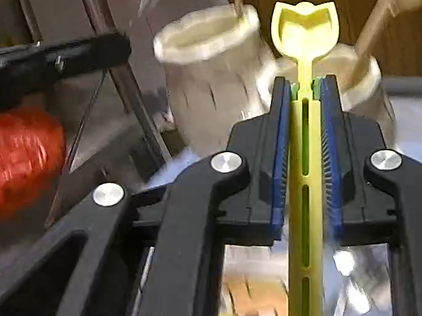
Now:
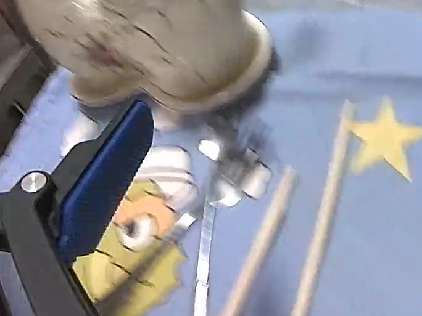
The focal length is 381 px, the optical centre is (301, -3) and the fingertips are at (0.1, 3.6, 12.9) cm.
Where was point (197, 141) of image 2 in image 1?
[331, 251]
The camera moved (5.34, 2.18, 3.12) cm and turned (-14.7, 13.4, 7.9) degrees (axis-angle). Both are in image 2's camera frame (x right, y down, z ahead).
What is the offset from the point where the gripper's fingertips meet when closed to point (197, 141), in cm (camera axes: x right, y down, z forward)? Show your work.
Same point in image 1: (331, 251)
Lens distortion: too large to triangulate
Estimated depth ~ 23.8 cm
Right of the camera ~ -7.0 cm
Down from the camera ~ 9.7 cm
From the fingertips = (right, down, depth) - fingertips = (-7.0, 9.7, 23.8) - (0.1, 3.6, 12.9) = (-7.1, 6.1, 10.9) cm
Between the fingers? no
